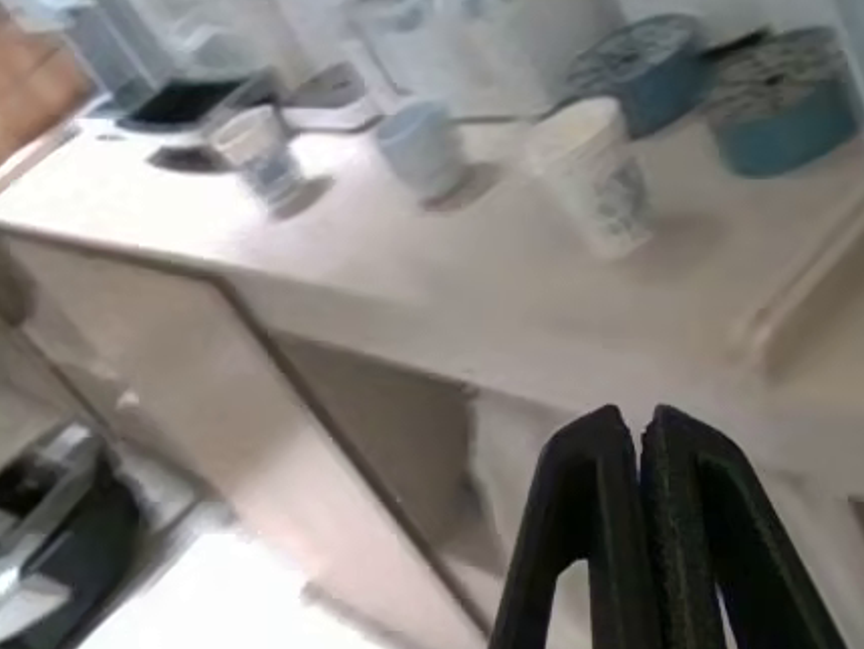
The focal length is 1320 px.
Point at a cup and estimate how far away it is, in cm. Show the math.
Position in the image: (589, 174)
Edge pixels: (562, 110), (610, 259)
Apparent size = sqrt((610 - 562)^2 + (259 - 110)^2) = 157 px
Actual size ≈ 11.5 cm
Depth = focal length * actual size / apparent size = 1320 * 11.5 / 157 = 96.7 cm
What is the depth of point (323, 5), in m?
1.477
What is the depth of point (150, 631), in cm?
281.3
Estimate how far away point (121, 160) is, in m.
1.907
